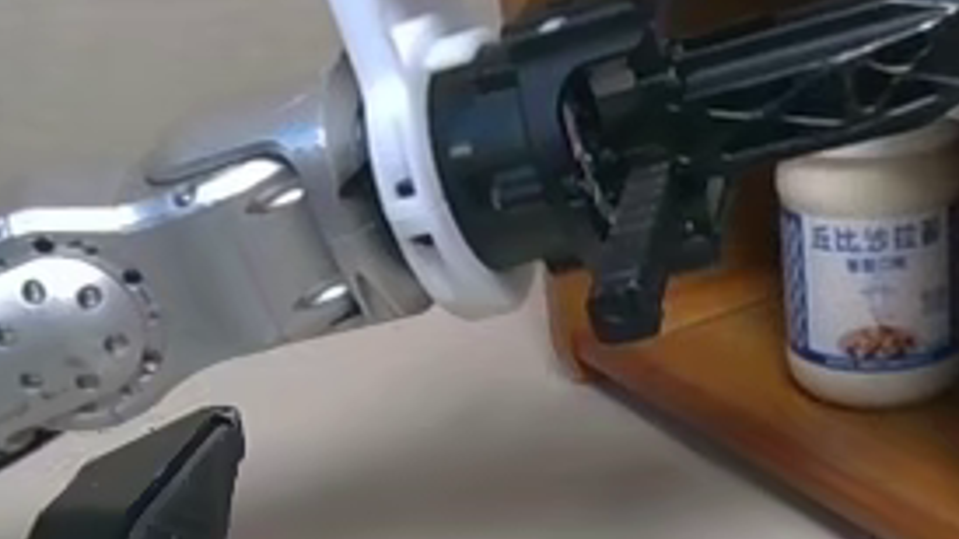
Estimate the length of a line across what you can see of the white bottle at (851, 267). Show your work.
Real size ≈ 4.5 cm
Edges: (786, 271), (950, 262)
Size in the image = sqrt((950 - 786)^2 + (271 - 262)^2) = 164 px
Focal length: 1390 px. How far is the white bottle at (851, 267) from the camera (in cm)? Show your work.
Depth = focal length * real size / size in the image = 1390 * 4.5 / 164 = 38.1 cm
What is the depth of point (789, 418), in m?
0.41
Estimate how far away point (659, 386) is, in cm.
45.4
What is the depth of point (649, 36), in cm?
25.9
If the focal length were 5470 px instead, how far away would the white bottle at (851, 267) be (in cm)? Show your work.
Depth = focal length * real size / size in the image = 5470 * 4.5 / 164 = 150.1 cm
